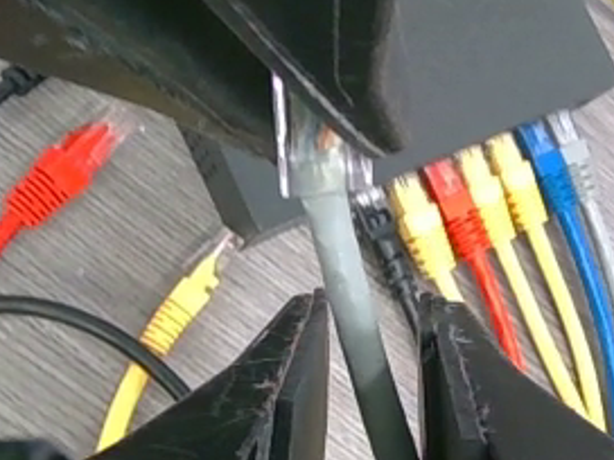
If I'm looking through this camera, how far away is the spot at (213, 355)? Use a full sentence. The spot at (213, 355) has a depth from the camera of 0.270 metres.
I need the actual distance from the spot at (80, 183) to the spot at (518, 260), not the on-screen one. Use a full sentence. From the spot at (80, 183) to the spot at (518, 260) it is 0.153 metres.
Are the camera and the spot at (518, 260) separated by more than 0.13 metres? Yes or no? yes
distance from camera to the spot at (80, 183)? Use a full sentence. The spot at (80, 183) appears at a camera distance of 0.261 metres.
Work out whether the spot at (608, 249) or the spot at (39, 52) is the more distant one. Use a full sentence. In this photo, of the spot at (608, 249) and the spot at (39, 52), the more distant one is the spot at (608, 249).
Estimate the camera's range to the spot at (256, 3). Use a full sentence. From the viewpoint of this photo, the spot at (256, 3) is 0.084 metres away.
